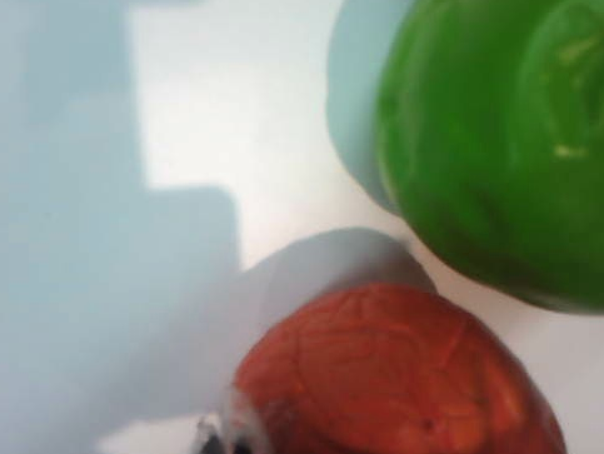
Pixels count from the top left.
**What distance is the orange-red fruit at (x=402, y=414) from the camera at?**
10.9 cm.

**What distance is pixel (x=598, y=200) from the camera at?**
9.0 cm.

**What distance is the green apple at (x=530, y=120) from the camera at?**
8.8 cm.

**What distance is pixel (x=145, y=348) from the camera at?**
15.0 cm.

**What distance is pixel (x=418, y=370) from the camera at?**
11.3 cm.

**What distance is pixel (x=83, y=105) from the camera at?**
13.0 cm.

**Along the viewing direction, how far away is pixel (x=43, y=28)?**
12.4 cm.

